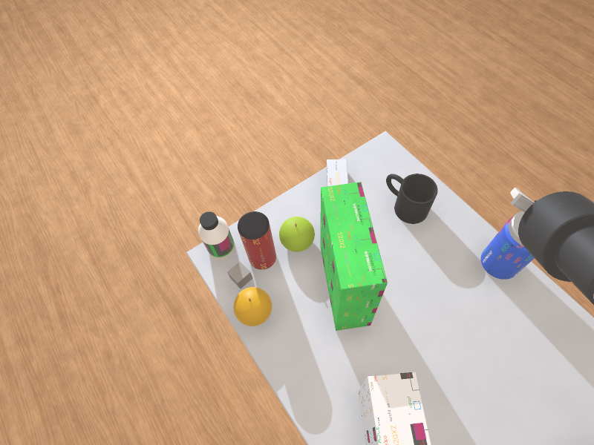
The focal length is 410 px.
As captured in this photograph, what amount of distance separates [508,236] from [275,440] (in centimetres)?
101.5

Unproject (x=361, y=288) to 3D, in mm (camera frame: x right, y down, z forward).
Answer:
(86, 87, 536)

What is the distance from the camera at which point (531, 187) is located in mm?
1711

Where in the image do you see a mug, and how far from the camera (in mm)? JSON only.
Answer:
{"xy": [415, 192], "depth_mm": 822}

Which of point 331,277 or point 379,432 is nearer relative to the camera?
point 379,432

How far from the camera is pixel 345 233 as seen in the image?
1.869 ft

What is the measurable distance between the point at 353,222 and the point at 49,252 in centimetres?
155.0

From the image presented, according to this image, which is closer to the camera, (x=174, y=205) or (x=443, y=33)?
(x=174, y=205)

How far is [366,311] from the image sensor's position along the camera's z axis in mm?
634

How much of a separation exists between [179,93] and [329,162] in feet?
4.982

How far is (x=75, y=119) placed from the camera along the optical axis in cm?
203.5

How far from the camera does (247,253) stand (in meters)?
0.725

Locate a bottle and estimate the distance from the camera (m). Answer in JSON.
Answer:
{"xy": [216, 236], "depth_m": 0.715}

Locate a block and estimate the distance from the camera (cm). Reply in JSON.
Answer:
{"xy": [240, 274], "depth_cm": 73.7}

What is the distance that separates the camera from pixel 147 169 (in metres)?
1.857

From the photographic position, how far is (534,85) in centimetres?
200.0

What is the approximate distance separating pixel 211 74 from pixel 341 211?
5.960 feet

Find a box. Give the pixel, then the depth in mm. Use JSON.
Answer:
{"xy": [350, 256], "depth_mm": 553}

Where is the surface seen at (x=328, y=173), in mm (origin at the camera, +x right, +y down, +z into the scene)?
(64, -99, 830)

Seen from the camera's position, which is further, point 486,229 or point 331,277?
point 486,229

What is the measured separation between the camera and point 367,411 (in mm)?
559
